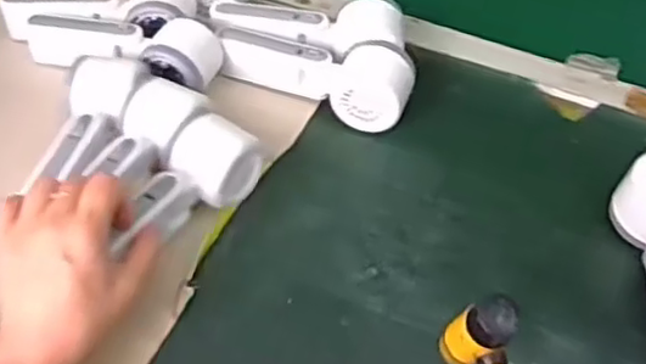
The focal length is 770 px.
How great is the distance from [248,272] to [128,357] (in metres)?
0.098

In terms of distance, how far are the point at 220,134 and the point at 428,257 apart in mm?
171

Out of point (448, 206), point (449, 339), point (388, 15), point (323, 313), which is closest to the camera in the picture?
point (449, 339)

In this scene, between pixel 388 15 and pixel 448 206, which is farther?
pixel 388 15

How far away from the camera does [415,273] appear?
0.541 metres

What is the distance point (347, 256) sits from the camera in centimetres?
54.9

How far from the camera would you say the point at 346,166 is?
606 mm

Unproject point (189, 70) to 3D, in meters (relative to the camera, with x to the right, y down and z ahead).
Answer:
(-0.108, -0.090, 0.608)

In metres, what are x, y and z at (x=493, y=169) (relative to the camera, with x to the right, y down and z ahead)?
(0.133, -0.010, 0.607)

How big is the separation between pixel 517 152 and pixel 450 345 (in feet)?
0.791

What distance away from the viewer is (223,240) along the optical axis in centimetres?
54.9

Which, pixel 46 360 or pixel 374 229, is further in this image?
pixel 374 229

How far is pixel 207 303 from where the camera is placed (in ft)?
1.694

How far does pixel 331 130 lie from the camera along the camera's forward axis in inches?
24.88

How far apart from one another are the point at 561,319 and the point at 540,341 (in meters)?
0.023

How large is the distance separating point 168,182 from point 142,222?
1.47 inches

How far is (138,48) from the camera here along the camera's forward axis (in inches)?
24.59

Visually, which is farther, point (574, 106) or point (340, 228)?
point (574, 106)

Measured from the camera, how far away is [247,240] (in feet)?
1.803

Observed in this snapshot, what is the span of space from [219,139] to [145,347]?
15.0 centimetres

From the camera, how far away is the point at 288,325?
515 mm

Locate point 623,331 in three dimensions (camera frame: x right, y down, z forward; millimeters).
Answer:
(198, 98, 525)

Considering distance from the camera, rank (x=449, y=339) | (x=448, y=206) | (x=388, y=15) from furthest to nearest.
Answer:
(x=388, y=15)
(x=448, y=206)
(x=449, y=339)
